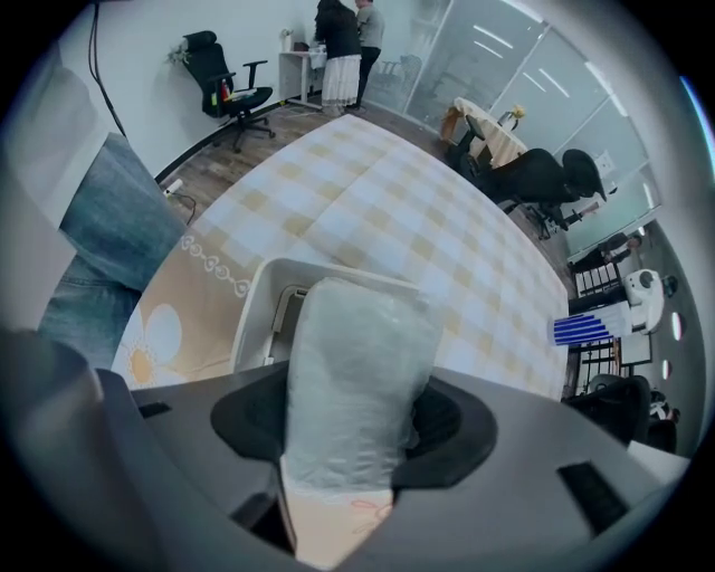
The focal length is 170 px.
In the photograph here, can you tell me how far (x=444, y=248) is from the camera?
0.224 m

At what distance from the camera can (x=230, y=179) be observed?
1.089m

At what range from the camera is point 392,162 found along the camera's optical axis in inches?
10.37

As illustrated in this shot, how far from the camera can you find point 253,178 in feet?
0.652

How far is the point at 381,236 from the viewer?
208mm

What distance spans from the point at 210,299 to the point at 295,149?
260 millimetres

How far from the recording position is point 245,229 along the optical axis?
17.6 cm

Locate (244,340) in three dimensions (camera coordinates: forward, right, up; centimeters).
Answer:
(9.6, -7.2, -3.8)

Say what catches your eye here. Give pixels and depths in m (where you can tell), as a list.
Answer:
- tissue pack (355,373)
- white holder (256,308): 0.108 m

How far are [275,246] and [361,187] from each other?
0.487 ft

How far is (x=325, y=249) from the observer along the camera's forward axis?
0.616ft

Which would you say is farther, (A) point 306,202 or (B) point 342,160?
(B) point 342,160

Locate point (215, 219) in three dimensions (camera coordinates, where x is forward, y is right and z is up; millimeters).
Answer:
(171, -176, 79)

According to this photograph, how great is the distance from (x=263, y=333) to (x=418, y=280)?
176 millimetres

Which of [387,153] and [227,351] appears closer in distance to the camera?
[227,351]

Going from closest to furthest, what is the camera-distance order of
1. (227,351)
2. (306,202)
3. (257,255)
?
1. (227,351)
2. (257,255)
3. (306,202)

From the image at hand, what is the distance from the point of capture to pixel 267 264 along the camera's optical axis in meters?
0.107

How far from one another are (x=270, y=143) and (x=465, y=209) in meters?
1.898
